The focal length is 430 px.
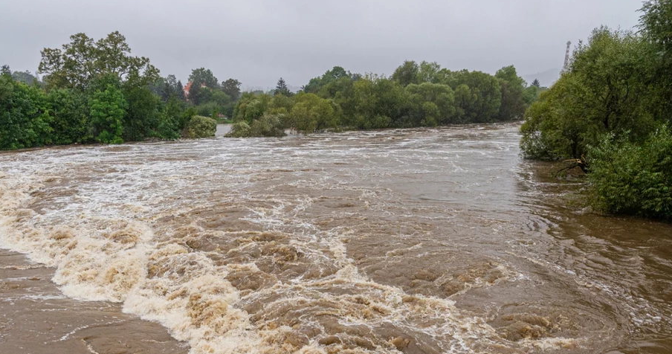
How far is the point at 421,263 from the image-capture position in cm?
936

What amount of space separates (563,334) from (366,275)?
3475 mm

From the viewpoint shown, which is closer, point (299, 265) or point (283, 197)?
point (299, 265)

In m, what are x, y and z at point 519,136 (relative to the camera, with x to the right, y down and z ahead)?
(19.31, -4.21, 47.47)

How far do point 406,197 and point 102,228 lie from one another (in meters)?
10.1

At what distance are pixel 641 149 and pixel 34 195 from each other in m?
21.0

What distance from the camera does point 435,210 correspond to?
14.1 m

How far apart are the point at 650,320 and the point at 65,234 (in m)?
12.6

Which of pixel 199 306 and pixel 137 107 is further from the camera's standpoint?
pixel 137 107

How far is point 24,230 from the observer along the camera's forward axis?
11.5 m

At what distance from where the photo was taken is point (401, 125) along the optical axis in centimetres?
6811

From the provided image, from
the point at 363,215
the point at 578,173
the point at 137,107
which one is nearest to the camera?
the point at 363,215

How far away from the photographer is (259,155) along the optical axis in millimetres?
31094

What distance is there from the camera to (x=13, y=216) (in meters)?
12.7

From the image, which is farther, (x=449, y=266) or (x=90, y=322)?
(x=449, y=266)

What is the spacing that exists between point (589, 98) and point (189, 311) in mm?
19377

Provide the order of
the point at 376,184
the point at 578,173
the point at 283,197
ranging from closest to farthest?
the point at 283,197 → the point at 376,184 → the point at 578,173

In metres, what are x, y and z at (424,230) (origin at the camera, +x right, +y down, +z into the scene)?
(2.35, 1.45, 11.84)

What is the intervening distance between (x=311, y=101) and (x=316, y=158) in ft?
106

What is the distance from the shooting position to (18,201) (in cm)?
1474

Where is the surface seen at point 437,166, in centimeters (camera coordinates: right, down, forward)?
(554, -57, 2442)

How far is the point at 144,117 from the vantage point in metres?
45.0

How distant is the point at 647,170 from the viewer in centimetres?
1342
